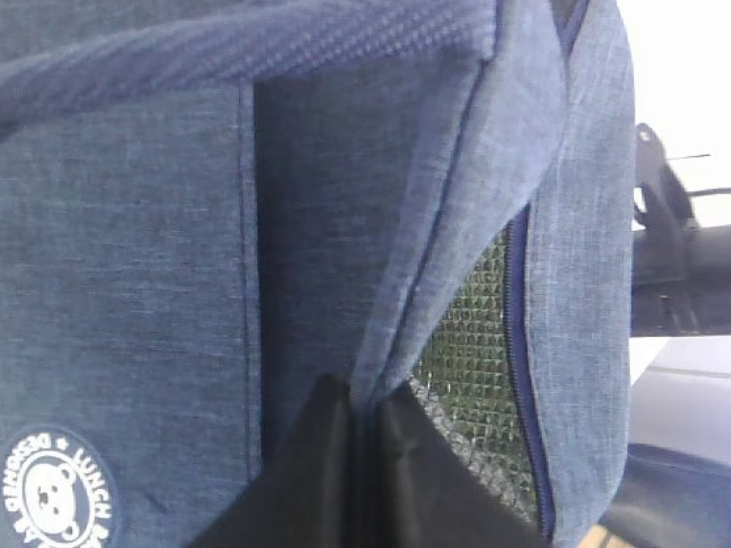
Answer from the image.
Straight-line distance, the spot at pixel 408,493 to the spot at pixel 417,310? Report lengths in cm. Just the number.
3.2
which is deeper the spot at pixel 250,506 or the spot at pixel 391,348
spot at pixel 391,348
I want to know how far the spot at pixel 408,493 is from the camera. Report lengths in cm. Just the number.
8.1
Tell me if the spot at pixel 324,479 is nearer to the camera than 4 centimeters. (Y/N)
N
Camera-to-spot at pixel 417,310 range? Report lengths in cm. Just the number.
10.4
